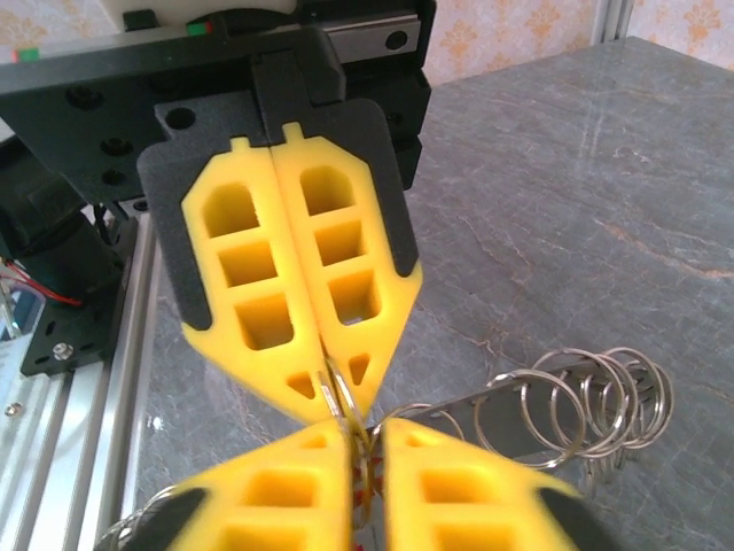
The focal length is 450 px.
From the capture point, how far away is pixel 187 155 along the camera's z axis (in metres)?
0.094

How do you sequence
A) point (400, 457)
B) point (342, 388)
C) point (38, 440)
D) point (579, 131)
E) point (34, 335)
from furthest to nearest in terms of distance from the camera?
1. point (579, 131)
2. point (34, 335)
3. point (38, 440)
4. point (342, 388)
5. point (400, 457)

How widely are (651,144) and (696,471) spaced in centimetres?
35.2

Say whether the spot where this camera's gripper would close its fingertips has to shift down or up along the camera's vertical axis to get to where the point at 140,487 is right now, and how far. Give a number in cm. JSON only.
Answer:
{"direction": "down", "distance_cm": 9.7}

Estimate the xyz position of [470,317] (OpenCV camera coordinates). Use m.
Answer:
(0.074, 0.034, 0.333)

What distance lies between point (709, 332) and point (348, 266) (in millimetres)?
305

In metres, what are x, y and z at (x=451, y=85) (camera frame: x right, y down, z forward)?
(0.115, -0.268, 0.643)

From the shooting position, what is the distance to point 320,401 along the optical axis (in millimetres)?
93

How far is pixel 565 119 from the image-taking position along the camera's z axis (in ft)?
1.724

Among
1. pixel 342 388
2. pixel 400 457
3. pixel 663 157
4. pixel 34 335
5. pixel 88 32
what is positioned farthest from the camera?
pixel 88 32

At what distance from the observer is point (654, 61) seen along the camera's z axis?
60.7 cm

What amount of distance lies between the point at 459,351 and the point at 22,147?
0.344 m

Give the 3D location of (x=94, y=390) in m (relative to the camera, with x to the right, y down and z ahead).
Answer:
(-0.208, 0.089, 0.334)

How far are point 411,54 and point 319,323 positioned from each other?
0.083 m

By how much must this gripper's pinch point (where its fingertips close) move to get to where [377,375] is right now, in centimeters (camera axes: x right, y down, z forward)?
(0.1, -1.3, 0.3)

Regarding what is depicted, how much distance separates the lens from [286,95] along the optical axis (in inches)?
3.90

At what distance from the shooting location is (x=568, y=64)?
0.638m

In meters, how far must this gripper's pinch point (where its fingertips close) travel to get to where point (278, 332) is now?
0.033

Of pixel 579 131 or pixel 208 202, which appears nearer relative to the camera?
pixel 208 202

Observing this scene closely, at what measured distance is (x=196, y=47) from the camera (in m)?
0.099

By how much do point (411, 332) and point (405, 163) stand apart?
0.195m

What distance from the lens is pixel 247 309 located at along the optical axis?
9.4cm

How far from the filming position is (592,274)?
34.5 centimetres

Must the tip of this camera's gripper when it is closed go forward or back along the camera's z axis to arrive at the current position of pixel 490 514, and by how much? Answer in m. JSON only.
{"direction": "back", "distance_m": 0.035}

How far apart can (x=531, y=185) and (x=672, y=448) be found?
267mm

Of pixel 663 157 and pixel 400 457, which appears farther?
pixel 663 157

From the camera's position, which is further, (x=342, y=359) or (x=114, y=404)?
(x=114, y=404)
